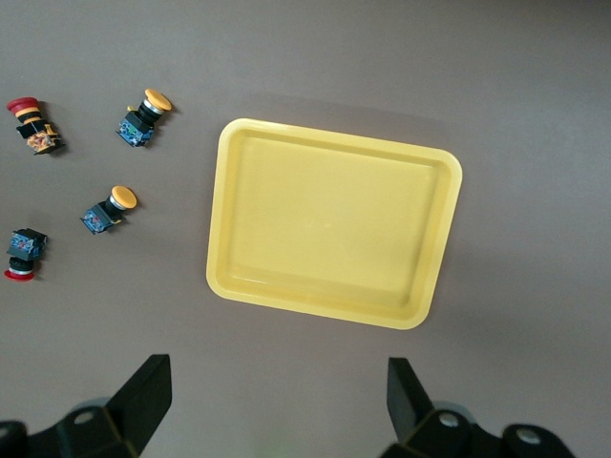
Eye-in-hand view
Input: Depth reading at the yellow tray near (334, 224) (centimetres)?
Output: 55.0
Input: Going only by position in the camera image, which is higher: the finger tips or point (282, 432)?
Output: the finger tips
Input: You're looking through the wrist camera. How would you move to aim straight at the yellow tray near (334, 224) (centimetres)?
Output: right by 5.4 / up by 2.3
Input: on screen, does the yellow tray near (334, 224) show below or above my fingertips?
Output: above
